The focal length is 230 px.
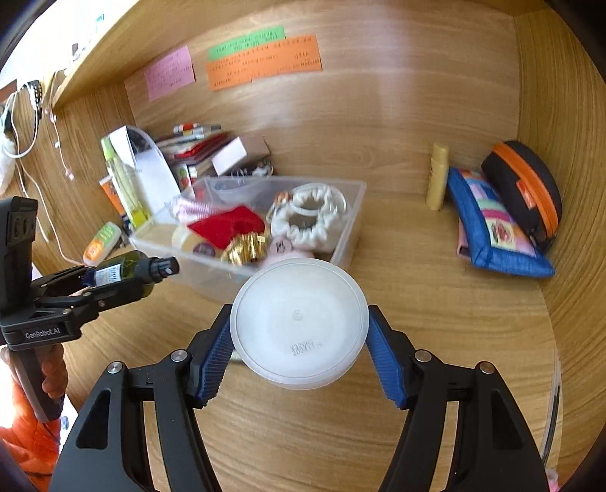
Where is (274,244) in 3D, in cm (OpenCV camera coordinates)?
(-2.4, -0.7, 21.9)

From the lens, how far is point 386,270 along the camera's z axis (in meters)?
0.251

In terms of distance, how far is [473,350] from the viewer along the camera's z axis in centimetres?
15.6

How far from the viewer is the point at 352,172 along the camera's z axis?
1.231ft

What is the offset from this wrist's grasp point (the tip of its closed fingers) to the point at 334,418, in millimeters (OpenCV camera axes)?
(26, 91, 15)

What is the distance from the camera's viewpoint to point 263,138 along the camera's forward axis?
383 millimetres

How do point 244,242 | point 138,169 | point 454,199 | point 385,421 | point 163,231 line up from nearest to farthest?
point 385,421
point 244,242
point 454,199
point 163,231
point 138,169

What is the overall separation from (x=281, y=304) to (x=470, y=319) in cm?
19.8

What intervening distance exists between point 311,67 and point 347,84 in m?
0.063

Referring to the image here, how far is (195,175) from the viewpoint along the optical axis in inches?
13.67

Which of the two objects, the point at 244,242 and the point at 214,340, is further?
the point at 244,242

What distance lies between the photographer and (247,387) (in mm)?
173

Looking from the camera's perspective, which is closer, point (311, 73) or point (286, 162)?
point (311, 73)

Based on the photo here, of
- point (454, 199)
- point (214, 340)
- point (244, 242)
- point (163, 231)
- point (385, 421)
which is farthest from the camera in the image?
point (163, 231)

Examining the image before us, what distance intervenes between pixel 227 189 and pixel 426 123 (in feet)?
1.071

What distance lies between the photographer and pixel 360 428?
0.134 metres

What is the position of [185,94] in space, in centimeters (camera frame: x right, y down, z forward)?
(-23.0, -31.7, 35.1)

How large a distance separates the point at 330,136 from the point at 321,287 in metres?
0.317

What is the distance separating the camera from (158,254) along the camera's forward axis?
0.756 feet

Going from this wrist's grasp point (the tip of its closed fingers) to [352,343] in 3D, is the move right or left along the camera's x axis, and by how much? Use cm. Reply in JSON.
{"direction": "right", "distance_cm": 2.1}

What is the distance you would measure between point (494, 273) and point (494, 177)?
0.410 feet

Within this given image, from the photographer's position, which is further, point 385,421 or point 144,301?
point 144,301

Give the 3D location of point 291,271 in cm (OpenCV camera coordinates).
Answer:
(-0.4, 1.0, 11.4)

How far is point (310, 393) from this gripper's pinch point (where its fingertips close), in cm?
8.6

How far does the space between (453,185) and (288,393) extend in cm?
32.3

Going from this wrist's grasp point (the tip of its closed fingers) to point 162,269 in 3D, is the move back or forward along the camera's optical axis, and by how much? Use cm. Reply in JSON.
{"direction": "forward", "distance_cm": 2.7}

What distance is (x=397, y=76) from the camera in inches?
9.67
